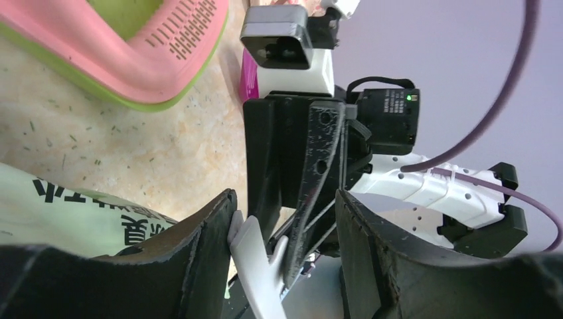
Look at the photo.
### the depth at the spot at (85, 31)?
Measured from the camera, the spot at (85, 31) is 25.1 centimeters away.

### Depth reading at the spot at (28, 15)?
Measured from the camera, the spot at (28, 15) is 23.7 centimeters away.

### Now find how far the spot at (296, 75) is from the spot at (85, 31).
A straight line from the spot at (85, 31) to the spot at (296, 75) would be 19.8 centimeters long.

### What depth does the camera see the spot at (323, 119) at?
From the lens, the spot at (323, 119) is about 19.2 centimeters away.

